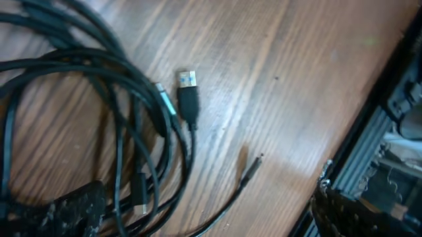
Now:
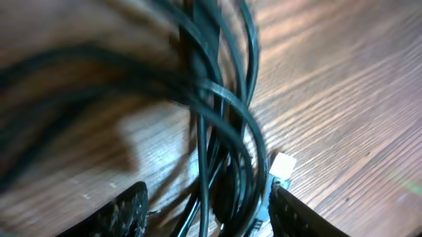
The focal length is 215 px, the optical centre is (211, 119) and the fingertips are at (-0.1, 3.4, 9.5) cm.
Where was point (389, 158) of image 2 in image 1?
[291, 29]
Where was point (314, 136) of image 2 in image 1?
[204, 45]
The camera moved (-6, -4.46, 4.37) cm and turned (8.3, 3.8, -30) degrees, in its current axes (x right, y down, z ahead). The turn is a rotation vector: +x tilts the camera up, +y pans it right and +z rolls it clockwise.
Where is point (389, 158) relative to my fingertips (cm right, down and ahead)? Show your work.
Match in image 1: (291, 29)
Lens distortion: small
Without the rotation = (291, 29) rotated by (-8.3, -3.8, 30) degrees = (298, 109)
Parallax in x = 298 - 389 = -91 px
Pixels from centre = 298 - 211 = 87 px
Depth = (focal length * move right - pixels from centre * move ahead) / parallax = (215 * (-6) - 87 * 4.37) / (-91) = (-1290 - 380.19) / (-91) = -1670.19 / (-91) = 18.4 cm
Right of the camera ~ 15.4 cm
Down from the camera ~ 3.4 cm
From the fingertips = (right, down, depth) - fingertips = (15.4, 3.4, 18.4) - (-0.1, 3.4, 9.5) = (15.5, 0.0, 8.9) cm
Between the fingers? no
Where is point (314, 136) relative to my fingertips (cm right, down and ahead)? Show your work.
Match in image 1: (204, 45)
Lens distortion: small
Without the rotation = (204, 45) rotated by (-8.3, -3.8, 30) degrees = (220, 80)
Parallax in x = 220 - 314 = -94 px
Pixels from centre = 220 - 211 = 9 px
Depth = (focal length * move right - pixels from centre * move ahead) / parallax = (215 * (-6) - 9 * 4.37) / (-94) = (-1290 - 39.33) / (-94) = -1329.33 / (-94) = 14.1 cm
Right of the camera = (x - centre x) * depth / focal length = (314 - 211) * 14.1 / 215 = 6.8 cm
Down from the camera = (y - centre y) * depth / focal length = (136 - 119) * 14.1 / 215 = 1.1 cm
From the fingertips = (right, down, depth) - fingertips = (6.8, 1.1, 14.1) - (-0.1, 3.4, 9.5) = (6.9, -2.3, 4.6) cm
Between the fingers? no
